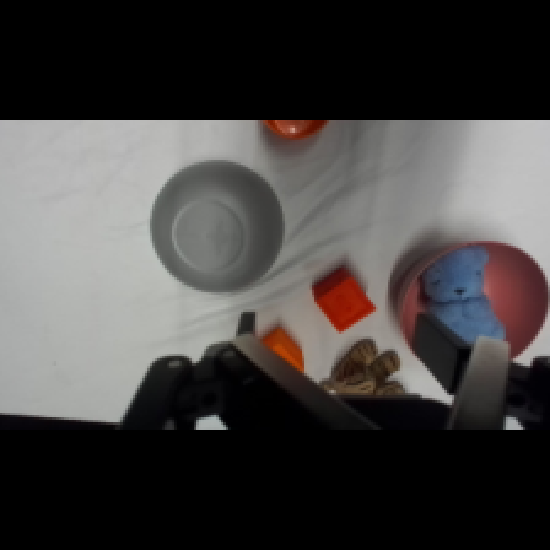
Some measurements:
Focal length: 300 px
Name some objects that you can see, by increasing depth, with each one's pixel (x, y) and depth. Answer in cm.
1. gray bowl: [217, 227], 34.3 cm
2. blue teddy bear: [455, 283], 36.5 cm
3. orange block: [337, 295], 37.9 cm
4. pink bowl: [519, 293], 39.9 cm
5. orange block: [281, 342], 40.0 cm
6. brown striped plush toy: [362, 371], 44.0 cm

